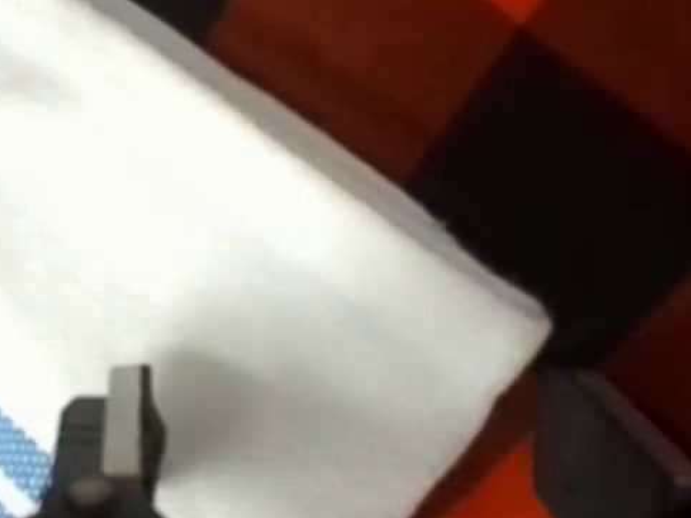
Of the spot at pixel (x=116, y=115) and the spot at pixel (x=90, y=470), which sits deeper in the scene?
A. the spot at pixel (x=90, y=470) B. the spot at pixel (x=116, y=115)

B

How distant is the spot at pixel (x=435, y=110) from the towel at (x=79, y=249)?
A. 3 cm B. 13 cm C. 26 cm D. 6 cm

D

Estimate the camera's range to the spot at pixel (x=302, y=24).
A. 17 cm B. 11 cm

A

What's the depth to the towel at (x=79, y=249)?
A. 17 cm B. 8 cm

A

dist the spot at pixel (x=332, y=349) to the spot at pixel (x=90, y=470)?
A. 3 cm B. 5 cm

B

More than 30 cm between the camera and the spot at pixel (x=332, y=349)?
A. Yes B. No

B

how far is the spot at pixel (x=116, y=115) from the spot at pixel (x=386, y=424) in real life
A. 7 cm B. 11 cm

A

